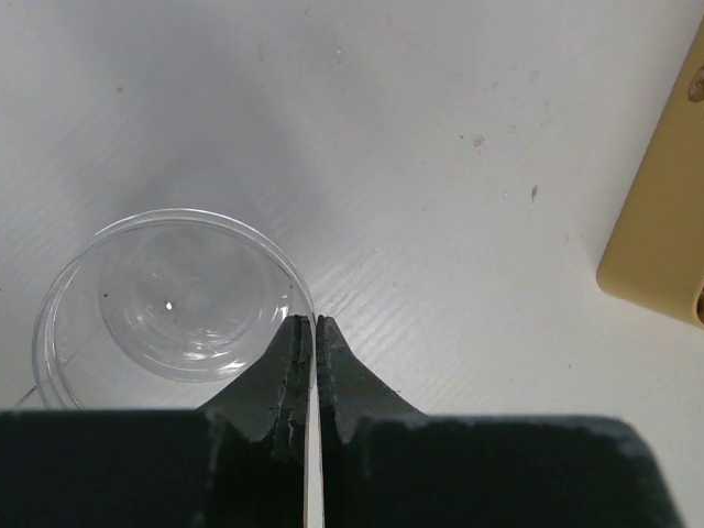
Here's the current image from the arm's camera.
Q1. What's the range from the camera to the spot at pixel (x=186, y=452) in mm? A rough figure will do. Don't use digits.
A1. thirty-one millimetres

Q2. Which has the larger distance to the camera, the spot at pixel (x=0, y=157) or the spot at pixel (x=597, y=163)?
A2. the spot at pixel (x=597, y=163)

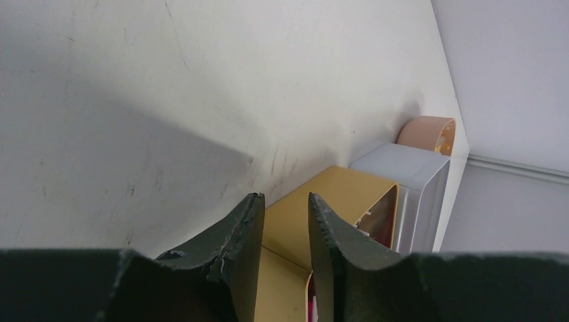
Q3. What's the range from the camera to the spot at pixel (x=27, y=158) in mm? A rough figure will do. Don't use digits.
A3. eighty-eight millimetres

Q4. Which has the larger distance to the camera, the spot at pixel (x=154, y=175) or the spot at pixel (x=8, y=239)?
A4. the spot at pixel (x=154, y=175)

